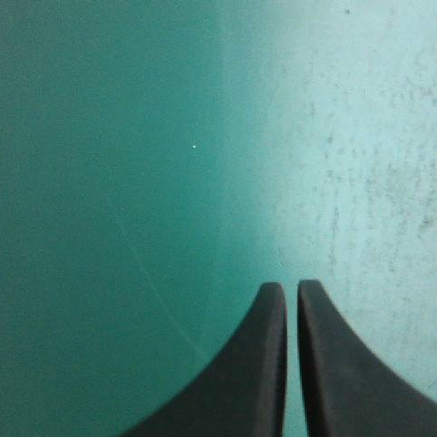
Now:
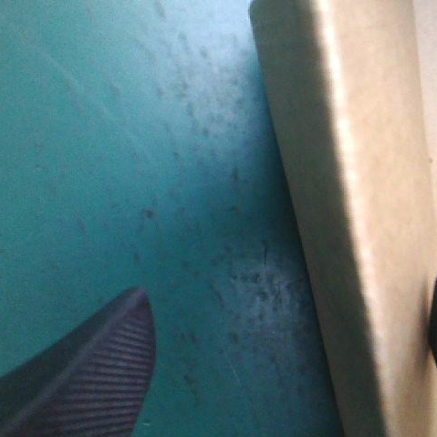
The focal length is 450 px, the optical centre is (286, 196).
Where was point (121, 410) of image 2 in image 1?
on the gripper
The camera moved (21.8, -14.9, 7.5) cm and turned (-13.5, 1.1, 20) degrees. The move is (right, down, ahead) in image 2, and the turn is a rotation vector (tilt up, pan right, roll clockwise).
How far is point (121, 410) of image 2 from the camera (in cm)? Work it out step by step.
In image 1: it moves with the camera, so can't triangulate
Estimated depth ≈ 9.9 cm
